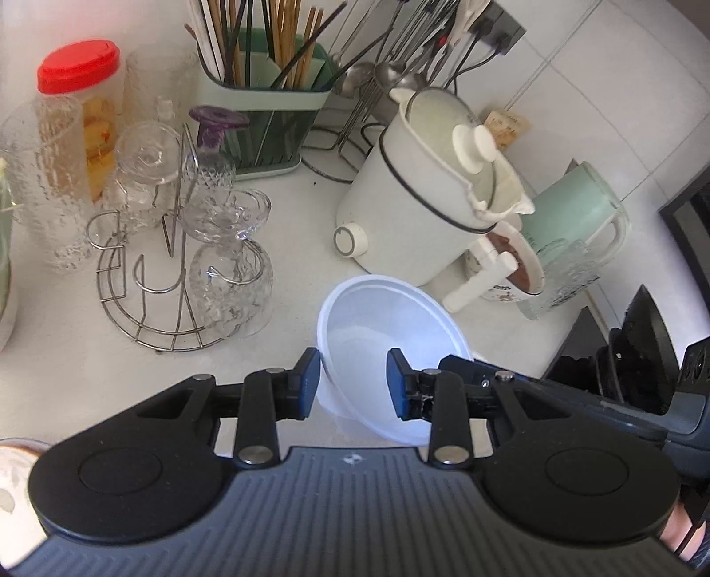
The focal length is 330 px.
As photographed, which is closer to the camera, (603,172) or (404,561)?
(404,561)

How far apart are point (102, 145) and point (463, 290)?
0.44 m

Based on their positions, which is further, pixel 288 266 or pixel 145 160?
pixel 288 266

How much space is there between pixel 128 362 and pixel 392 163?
31.4cm

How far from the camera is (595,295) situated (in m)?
0.74

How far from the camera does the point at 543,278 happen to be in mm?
484

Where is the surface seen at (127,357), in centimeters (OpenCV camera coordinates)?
(-19.7, 6.9, 23.5)

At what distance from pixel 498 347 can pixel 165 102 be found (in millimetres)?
522

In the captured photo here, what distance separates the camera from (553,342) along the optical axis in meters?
0.55

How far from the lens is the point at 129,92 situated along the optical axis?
0.764 feet

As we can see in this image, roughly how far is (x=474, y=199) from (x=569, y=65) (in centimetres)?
74.4

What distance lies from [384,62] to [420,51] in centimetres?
5.2

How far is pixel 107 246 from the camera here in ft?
0.88

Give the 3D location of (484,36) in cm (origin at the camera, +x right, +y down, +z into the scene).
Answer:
(25.5, -47.0, 48.2)

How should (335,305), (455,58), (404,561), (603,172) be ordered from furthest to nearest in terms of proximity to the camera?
(603,172) → (455,58) → (335,305) → (404,561)

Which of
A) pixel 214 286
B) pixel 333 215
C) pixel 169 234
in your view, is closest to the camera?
pixel 214 286

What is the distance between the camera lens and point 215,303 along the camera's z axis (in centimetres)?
23.1

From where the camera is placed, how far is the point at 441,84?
1.885 ft

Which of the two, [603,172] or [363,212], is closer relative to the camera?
[363,212]

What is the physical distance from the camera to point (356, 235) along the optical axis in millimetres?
371

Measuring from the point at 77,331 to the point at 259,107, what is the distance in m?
0.29

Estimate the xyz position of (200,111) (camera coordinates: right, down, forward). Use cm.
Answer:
(-13.6, -14.9, 24.7)

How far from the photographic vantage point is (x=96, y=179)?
24.7cm
